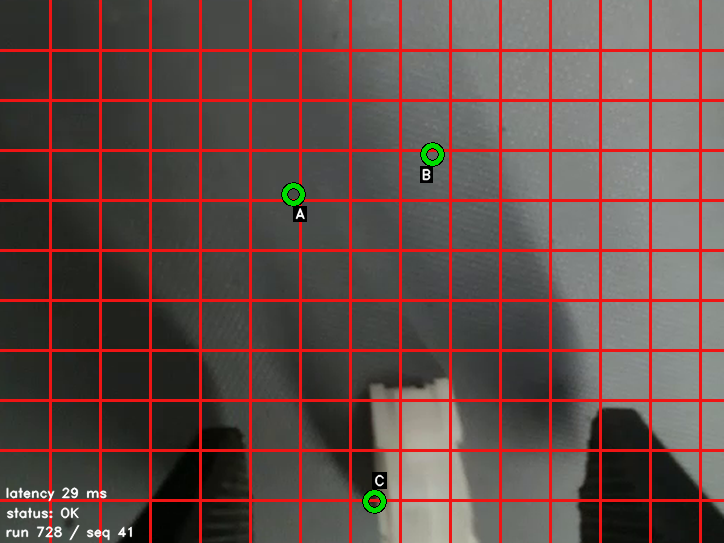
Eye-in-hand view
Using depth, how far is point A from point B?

0.7 inches

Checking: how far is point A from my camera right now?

4.4 inches

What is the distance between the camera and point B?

4.3 inches

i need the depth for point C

5.3 inches

